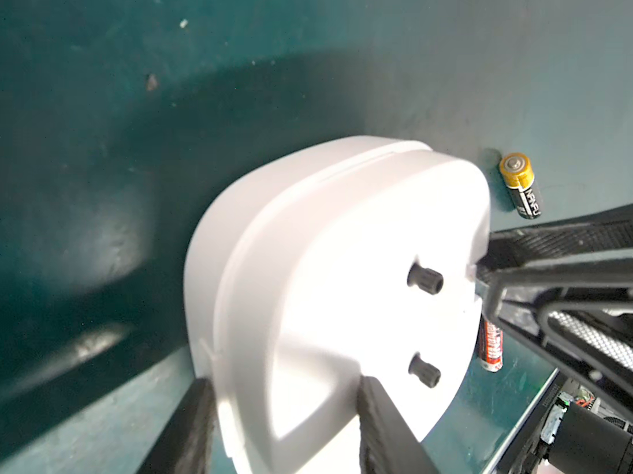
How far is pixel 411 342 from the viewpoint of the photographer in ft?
0.386

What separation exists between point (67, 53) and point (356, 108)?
8.2cm

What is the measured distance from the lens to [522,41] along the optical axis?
18.9 cm

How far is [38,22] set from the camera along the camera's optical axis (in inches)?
2.33

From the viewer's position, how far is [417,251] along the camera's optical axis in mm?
106

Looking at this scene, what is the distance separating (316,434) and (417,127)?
105 millimetres

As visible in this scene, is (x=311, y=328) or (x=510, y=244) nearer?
(x=311, y=328)

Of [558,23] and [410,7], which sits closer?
[410,7]

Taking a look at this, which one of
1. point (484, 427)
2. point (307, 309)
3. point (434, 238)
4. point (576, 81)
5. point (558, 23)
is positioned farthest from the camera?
point (484, 427)

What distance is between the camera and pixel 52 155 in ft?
0.221

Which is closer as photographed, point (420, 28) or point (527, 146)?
point (420, 28)

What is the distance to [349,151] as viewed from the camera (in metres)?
0.105

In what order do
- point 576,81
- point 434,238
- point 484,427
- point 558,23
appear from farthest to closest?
point 484,427 > point 576,81 > point 558,23 > point 434,238

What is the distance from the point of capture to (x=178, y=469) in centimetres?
7.1

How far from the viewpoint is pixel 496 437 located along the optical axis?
1.184 ft

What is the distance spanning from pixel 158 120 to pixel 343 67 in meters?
0.059

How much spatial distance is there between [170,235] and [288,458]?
0.173 ft

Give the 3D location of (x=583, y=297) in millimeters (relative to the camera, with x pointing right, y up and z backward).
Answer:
(74, -15, -118)

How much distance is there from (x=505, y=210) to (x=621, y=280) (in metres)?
0.125

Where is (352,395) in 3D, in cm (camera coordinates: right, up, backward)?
(0.8, -3.5, -10.1)

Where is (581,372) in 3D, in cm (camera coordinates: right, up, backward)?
(8.0, -3.8, -13.1)

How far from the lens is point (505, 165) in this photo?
0.687 feet

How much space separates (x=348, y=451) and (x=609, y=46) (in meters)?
0.325
